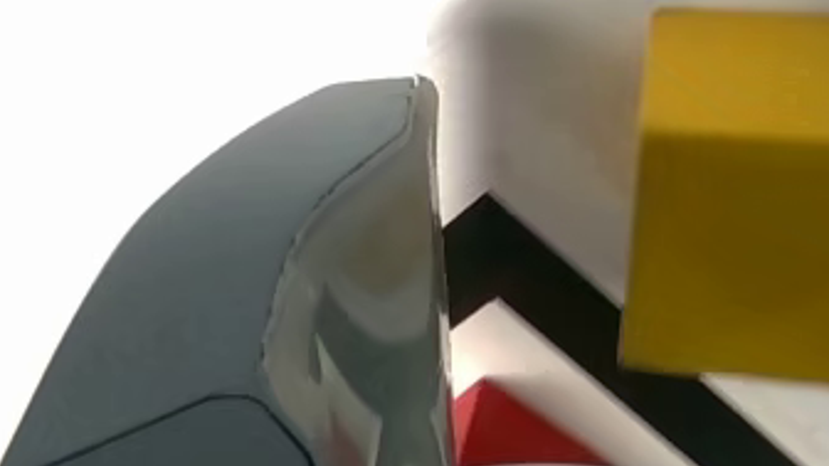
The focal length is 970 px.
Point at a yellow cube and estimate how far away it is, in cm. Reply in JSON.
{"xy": [808, 139], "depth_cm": 11.6}
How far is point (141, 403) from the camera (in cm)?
7.6
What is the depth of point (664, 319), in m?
0.133
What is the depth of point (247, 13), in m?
0.170
